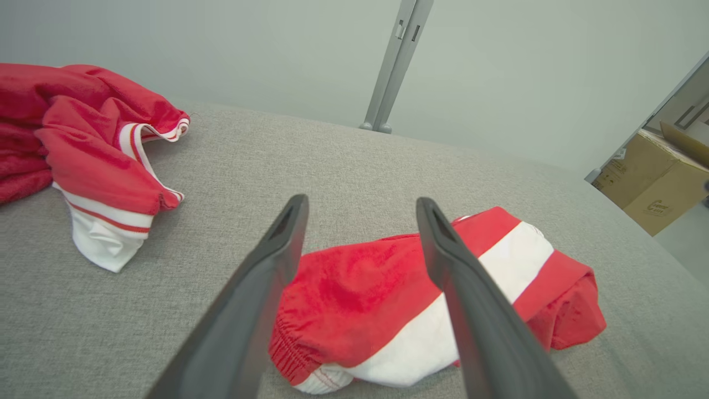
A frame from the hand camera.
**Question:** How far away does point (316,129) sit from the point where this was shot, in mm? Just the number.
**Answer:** 378

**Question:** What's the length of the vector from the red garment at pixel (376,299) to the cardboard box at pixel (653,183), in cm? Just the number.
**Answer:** 125.4

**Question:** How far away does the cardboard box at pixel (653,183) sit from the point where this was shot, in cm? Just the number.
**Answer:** 87.7

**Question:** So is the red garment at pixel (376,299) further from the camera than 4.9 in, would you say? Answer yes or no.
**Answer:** yes

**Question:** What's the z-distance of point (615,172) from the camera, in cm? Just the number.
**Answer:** 99.5

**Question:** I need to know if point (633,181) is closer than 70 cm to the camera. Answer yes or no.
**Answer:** no

